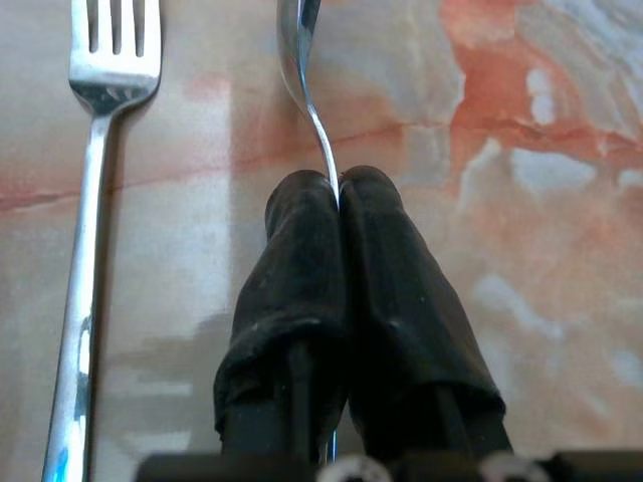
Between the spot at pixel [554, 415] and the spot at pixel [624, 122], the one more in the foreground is the spot at pixel [554, 415].
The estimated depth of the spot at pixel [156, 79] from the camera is 11 cm.
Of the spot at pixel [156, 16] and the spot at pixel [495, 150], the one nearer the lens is the spot at pixel [156, 16].
